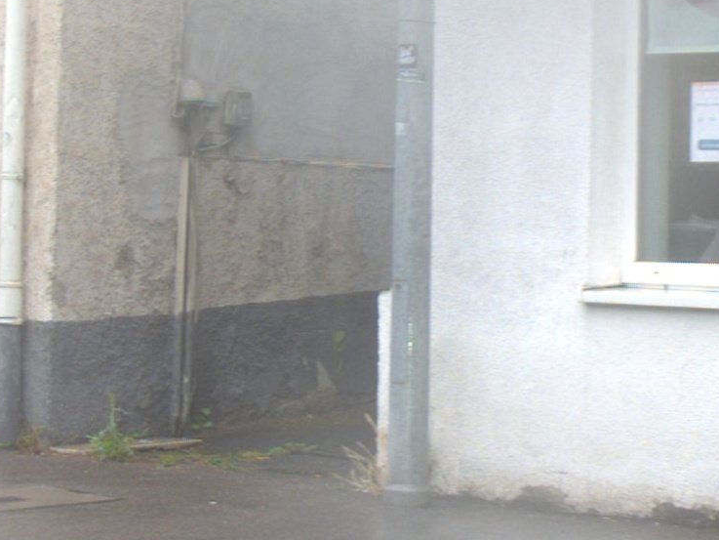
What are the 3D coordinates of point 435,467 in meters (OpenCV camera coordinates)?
(0.30, 0.76, 13.13)

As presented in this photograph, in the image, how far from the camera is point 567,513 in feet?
42.8

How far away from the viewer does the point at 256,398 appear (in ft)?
53.8

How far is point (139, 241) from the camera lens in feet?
51.6

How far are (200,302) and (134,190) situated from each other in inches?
28.2

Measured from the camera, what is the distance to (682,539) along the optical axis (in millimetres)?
12623

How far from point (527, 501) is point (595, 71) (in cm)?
169

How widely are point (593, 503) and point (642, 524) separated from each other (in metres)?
0.23

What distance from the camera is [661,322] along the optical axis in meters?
12.7

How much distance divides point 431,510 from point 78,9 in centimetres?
352

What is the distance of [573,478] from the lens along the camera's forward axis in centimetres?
1302

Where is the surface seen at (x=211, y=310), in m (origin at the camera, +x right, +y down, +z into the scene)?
(-0.71, 0.19, 16.10)

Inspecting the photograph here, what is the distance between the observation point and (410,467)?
1359cm

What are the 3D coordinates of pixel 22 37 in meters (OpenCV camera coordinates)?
(-1.59, -1.09, 15.77)

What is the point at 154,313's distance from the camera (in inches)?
621

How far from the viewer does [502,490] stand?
43.5 ft
